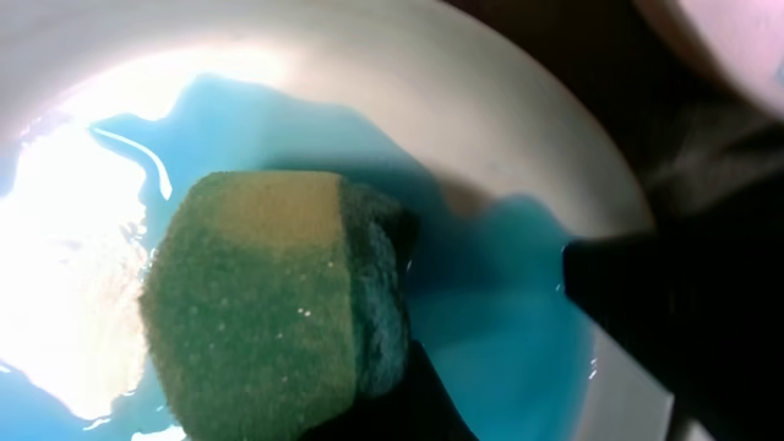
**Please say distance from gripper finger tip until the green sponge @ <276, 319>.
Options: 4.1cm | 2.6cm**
4.1cm

